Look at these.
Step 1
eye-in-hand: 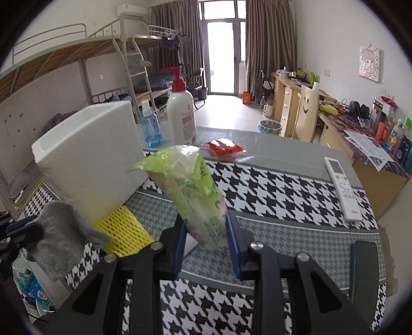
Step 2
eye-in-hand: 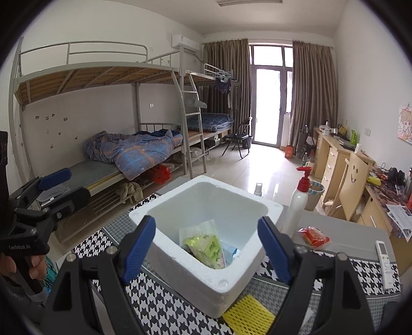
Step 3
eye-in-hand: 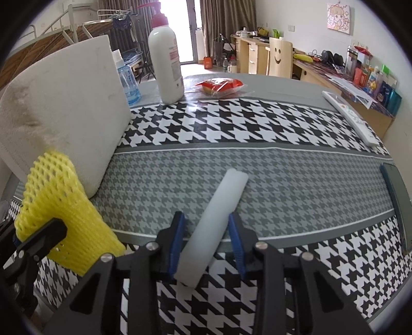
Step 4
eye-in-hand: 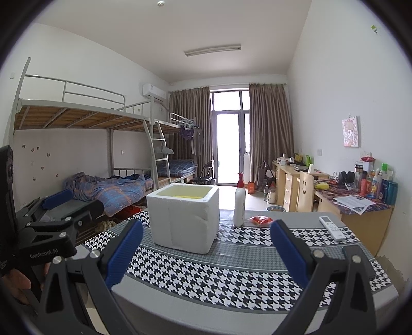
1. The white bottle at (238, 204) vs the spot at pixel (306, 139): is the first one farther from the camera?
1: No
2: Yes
1
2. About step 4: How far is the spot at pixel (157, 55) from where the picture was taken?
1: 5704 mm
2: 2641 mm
2
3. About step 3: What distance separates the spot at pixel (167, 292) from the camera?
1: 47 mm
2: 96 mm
2
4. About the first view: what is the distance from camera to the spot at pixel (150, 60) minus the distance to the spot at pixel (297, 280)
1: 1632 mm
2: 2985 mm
2
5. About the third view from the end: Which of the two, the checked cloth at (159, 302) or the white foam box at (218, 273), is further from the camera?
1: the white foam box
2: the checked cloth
2
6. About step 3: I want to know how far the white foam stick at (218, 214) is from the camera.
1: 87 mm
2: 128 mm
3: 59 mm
2
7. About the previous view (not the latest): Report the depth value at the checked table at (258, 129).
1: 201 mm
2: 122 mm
1
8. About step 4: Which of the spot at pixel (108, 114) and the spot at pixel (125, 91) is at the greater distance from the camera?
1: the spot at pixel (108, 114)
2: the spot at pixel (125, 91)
2
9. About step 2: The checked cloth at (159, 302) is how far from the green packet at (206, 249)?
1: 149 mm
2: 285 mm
1
